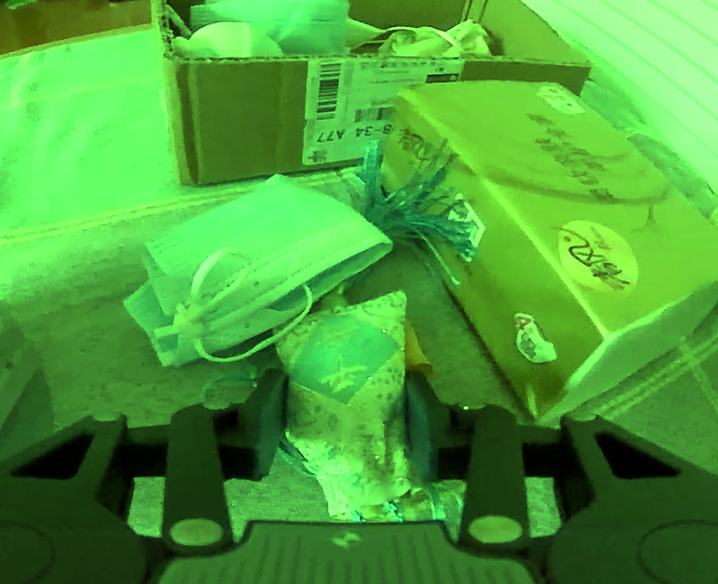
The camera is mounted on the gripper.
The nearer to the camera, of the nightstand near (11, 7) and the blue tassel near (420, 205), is the blue tassel.
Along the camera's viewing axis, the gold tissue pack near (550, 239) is 15 cm out.
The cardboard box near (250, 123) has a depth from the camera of 21 cm.
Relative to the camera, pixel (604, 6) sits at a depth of 36 cm.
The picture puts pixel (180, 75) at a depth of 18 cm.
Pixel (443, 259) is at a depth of 20 cm.
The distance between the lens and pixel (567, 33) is 41 cm.
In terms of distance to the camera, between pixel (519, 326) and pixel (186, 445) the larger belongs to pixel (519, 326).
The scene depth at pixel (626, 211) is 16 cm.
